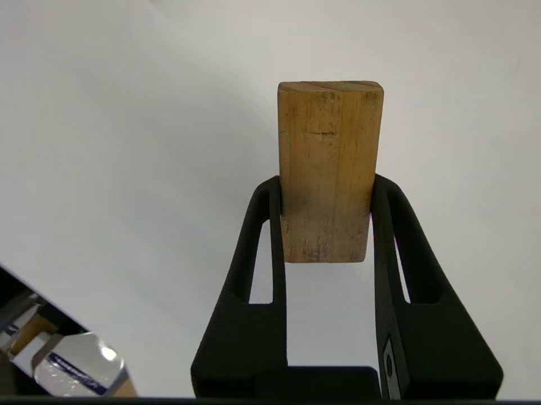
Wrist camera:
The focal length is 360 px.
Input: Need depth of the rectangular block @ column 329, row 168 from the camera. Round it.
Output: 5 inches
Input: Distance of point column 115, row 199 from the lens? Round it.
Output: 11 inches
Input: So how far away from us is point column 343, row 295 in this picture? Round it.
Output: 11 inches
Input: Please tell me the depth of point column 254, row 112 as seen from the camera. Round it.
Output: 10 inches
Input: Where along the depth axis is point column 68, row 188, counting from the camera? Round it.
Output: 11 inches
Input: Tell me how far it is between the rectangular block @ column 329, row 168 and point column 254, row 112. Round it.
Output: 6 inches
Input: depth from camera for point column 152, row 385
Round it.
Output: 12 inches
